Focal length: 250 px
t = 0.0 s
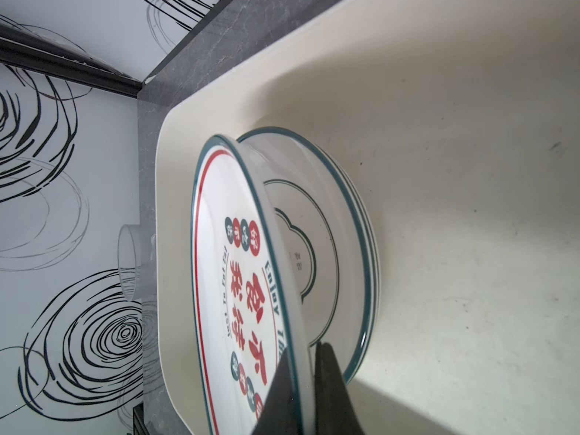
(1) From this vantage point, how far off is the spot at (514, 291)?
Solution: The spot at (514, 291) has a depth from the camera of 113 millimetres.
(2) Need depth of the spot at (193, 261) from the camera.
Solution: From the viewpoint of this photo, the spot at (193, 261) is 225 millimetres away.
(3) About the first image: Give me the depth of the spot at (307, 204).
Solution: The distance from the camera to the spot at (307, 204) is 186 millimetres.
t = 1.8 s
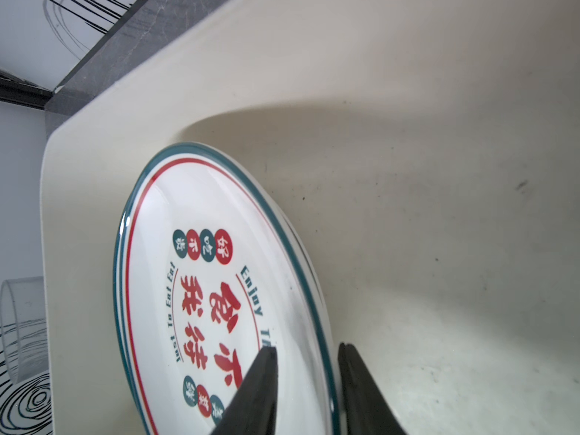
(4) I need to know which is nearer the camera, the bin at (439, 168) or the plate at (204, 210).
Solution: The bin at (439, 168) and the plate at (204, 210) differ in depth, and the closer of them is the bin.
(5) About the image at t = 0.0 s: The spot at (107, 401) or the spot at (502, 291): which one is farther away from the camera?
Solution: Of the pair the spot at (107, 401) and the spot at (502, 291), the one farther out is the spot at (107, 401).
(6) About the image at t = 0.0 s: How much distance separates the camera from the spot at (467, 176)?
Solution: Measured from the camera, the spot at (467, 176) is 125 millimetres away.
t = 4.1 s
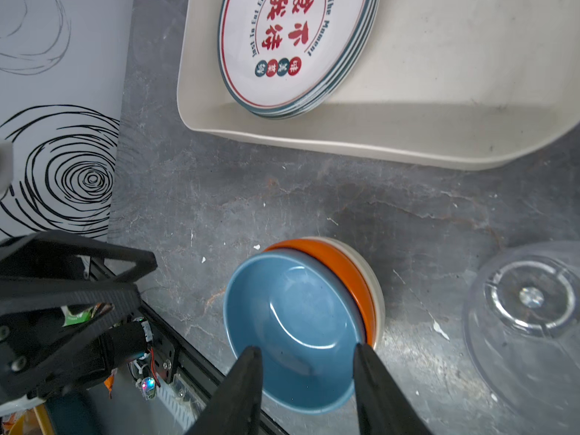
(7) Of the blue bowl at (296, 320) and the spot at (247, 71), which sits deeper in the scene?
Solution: Checking the blue bowl at (296, 320) against the spot at (247, 71), the farther from the camera turns out to be the spot at (247, 71).
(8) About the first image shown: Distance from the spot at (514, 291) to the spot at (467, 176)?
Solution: The spot at (514, 291) lies at a distance from the spot at (467, 176) of about 57 millimetres.
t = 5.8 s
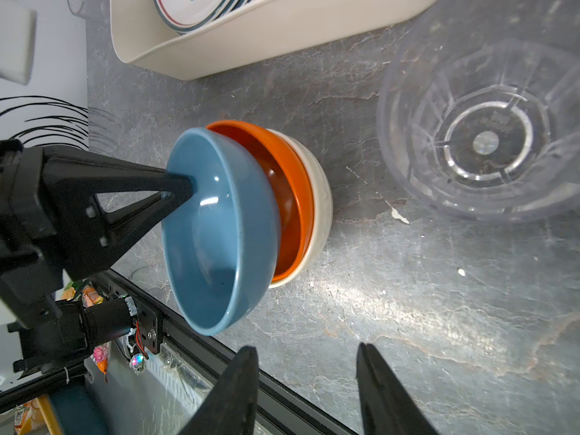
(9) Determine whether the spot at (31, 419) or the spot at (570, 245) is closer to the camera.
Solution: In the comparison between the spot at (31, 419) and the spot at (570, 245), the closer to the camera is the spot at (570, 245).
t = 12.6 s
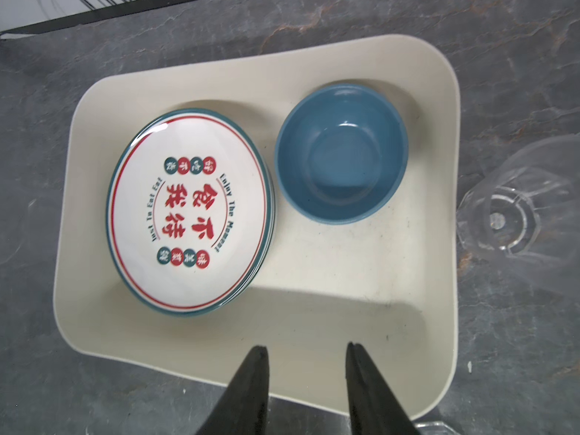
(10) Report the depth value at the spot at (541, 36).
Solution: From the lens, the spot at (541, 36) is about 208 millimetres away.
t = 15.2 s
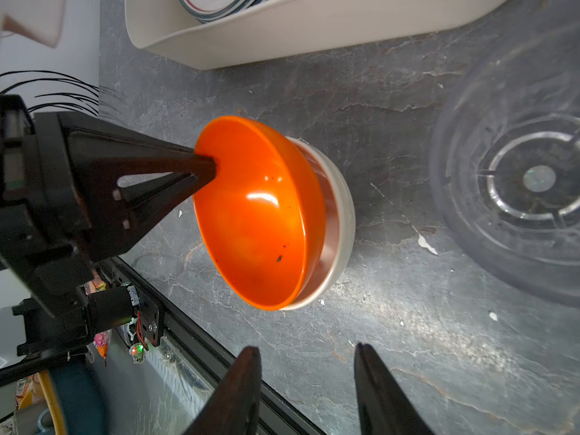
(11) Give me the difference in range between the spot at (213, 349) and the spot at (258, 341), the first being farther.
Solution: Compared with the spot at (258, 341), the spot at (213, 349) is farther from the lens by 55 millimetres.
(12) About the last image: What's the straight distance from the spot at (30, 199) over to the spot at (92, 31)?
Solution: Straight-line distance, the spot at (30, 199) to the spot at (92, 31): 709 millimetres.
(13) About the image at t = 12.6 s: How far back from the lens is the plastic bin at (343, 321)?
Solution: The plastic bin at (343, 321) is at a depth of 245 millimetres.
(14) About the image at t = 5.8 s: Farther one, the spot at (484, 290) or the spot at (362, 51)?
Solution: Out of the spot at (484, 290) and the spot at (362, 51), the one further from the camera is the spot at (362, 51).
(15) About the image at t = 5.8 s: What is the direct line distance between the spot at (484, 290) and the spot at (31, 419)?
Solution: A straight line from the spot at (484, 290) to the spot at (31, 419) would be 975 millimetres long.
